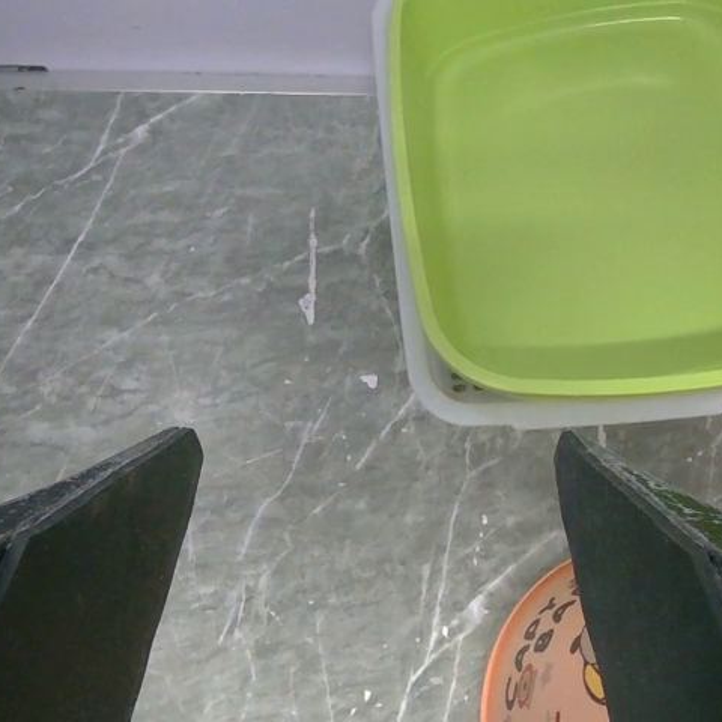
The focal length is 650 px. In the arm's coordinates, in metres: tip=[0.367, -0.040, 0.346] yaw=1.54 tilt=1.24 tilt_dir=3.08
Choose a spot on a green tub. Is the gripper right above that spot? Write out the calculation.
Green tub: at (671, 239)
Where the gripper would land: (347, 552)
Gap right in the picture ≈ 0.216 m
Gap up in the picture ≈ 0.205 m
Picture right, in the arm's axes = (cos(yaw), sin(yaw)) = (cos(1.54), sin(1.54)) = (0.031, 1.000)
Picture up, in the arm's axes = (-sin(yaw), cos(yaw)) = (-1.000, 0.031)
Move = gap right × picture right + gap up × picture up = 0.216 × (0.031, 1.000) + 0.205 × (-1.000, 0.031) = (-0.198, 0.222) m
Target = tip + move = (0.367, -0.040) + (-0.198, 0.222) = (0.169, 0.182) m
Distance to move = √((-0.198)² + 0.222²) = 0.297 m
Lined up (within 0.02 m)? 0.297 ≥ 0.02, so no
